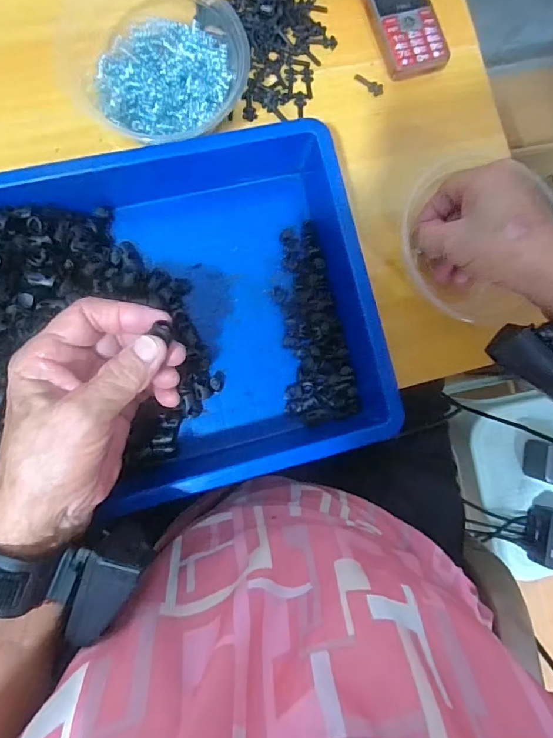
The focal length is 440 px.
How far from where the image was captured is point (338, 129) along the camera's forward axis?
38.3 cm

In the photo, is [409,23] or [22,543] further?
[409,23]

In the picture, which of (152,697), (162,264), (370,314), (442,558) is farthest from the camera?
(442,558)

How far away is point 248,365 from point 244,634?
19.5 centimetres

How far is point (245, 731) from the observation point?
8.04 inches

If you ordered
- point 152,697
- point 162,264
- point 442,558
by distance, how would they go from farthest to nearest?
point 442,558
point 162,264
point 152,697

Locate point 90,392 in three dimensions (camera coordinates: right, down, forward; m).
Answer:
(-0.099, 0.012, 0.235)

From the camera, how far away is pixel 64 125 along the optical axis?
1.206 feet

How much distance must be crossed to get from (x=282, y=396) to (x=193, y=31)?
1.023 ft

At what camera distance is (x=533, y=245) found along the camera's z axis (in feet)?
0.922

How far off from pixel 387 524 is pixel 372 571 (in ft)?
0.425

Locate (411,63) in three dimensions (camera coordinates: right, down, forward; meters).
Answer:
(0.122, -0.277, 0.376)

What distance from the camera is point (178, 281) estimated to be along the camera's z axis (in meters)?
0.360

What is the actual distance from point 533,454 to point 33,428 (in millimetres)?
655

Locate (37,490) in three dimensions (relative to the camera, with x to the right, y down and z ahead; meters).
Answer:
(-0.122, 0.061, 0.230)

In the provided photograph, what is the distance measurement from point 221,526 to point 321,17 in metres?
0.465

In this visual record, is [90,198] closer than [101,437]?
No

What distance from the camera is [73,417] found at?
225mm

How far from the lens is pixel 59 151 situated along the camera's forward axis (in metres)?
0.367

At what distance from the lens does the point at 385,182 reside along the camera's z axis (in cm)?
38.2

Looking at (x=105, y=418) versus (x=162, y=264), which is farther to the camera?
(x=162, y=264)

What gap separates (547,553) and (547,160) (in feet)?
2.352

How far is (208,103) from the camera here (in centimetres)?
34.2
